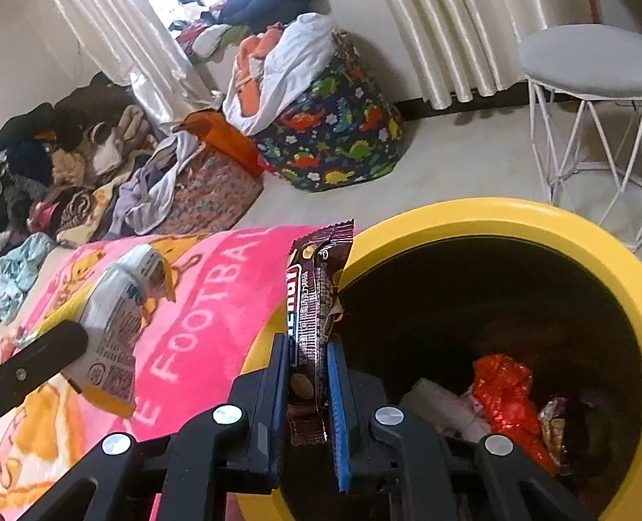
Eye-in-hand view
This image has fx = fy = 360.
Quick one: depth of pixel (234, 4)?
1: 1316 millimetres
2: 881 millimetres
3: 1967 millimetres
4: 590 millimetres
Answer: 1
Which of these is closer to the viewer: the brown chocolate bar wrapper at (313, 295) or the packet at (120, 324)?
1: the packet
2: the brown chocolate bar wrapper
Answer: 2
Compute the depth of the pink blanket at (204, 318) in camera coordinates.
1: 111 millimetres
2: 358 millimetres
3: 199 millimetres
Answer: 2
How far does the camera sit from pixel (375, 218)?
1: 568 millimetres
2: 279 millimetres
3: 1157 millimetres
Answer: 3
Which of pixel (454, 245) and pixel (420, 315) is at the greater distance from the camera?
1: pixel (420, 315)
2: pixel (454, 245)
Answer: 1
Let me know how far beyond pixel (61, 341) pixel (360, 7) sits along the viewing direction.
1: 452 millimetres
2: 2127 millimetres
3: 981 millimetres
4: 4613 millimetres
Answer: 3
Find the distance between pixel (234, 4) and the pink blanket at (204, 318).
1: 3029 millimetres
2: 1596 millimetres
Answer: 2
Depth reading at pixel (256, 129)?
1: 1784 millimetres
2: 1111 millimetres
Answer: 2
